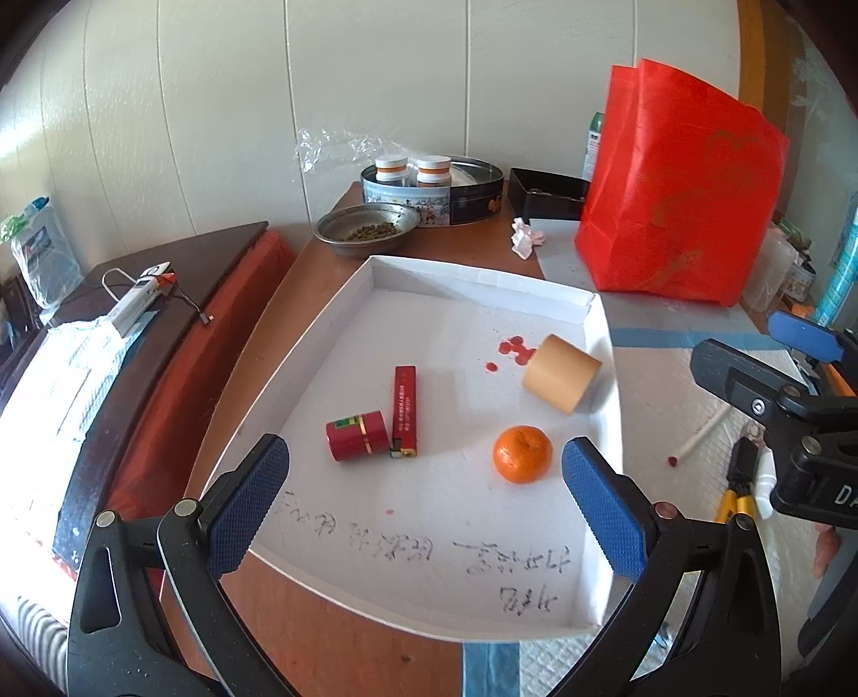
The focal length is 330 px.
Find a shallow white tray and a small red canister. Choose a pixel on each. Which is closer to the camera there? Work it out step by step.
Shallow white tray: pixel (322, 327), depth ≈ 28.9 cm
Small red canister: pixel (357, 443), depth ≈ 21.2 cm
Compare the depths: 21.2 < 28.9
Answer: small red canister
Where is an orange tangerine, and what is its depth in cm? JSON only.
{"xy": [522, 454], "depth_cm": 19.8}
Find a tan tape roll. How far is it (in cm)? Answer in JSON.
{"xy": [561, 373], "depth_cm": 23.0}
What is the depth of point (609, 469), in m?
0.08
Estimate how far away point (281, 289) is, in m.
0.38
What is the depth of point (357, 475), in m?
0.22
